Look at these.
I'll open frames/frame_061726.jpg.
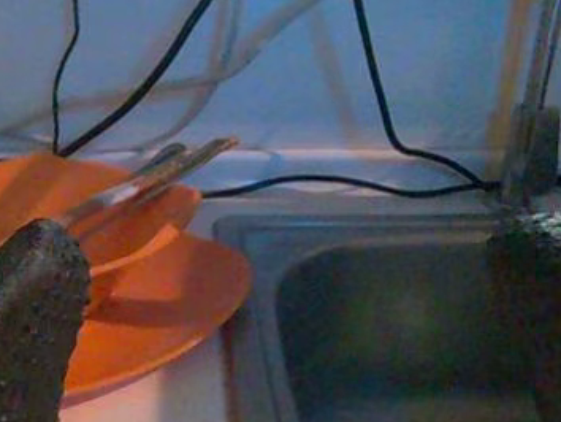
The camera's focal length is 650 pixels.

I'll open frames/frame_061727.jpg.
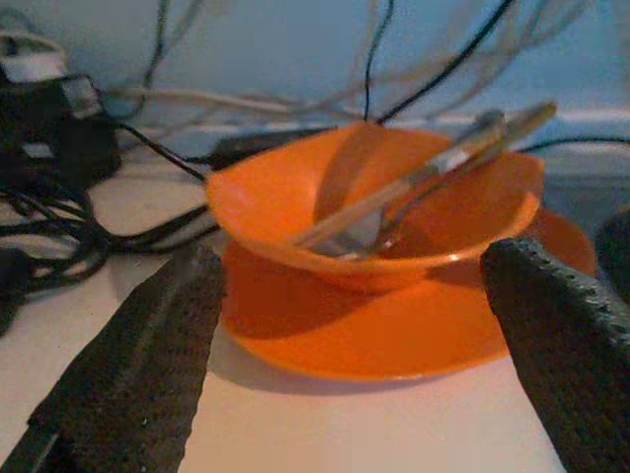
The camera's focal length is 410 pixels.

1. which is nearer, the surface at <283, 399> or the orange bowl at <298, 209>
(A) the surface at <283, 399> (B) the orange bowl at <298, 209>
(A) the surface at <283, 399>
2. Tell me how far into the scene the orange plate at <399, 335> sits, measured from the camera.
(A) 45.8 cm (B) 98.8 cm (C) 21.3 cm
(C) 21.3 cm
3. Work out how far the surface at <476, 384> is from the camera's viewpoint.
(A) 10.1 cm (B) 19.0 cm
(B) 19.0 cm
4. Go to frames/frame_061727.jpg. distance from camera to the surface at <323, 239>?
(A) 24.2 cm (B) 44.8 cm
(A) 24.2 cm
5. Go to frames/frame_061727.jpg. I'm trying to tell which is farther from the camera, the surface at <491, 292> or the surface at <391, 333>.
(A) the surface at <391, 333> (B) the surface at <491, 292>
(A) the surface at <391, 333>
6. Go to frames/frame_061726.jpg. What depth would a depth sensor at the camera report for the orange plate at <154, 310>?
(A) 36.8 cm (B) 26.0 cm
(A) 36.8 cm
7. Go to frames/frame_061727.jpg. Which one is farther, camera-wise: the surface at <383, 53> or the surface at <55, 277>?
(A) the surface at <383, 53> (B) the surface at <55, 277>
(A) the surface at <383, 53>
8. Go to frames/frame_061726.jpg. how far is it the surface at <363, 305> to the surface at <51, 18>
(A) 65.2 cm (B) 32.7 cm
(B) 32.7 cm
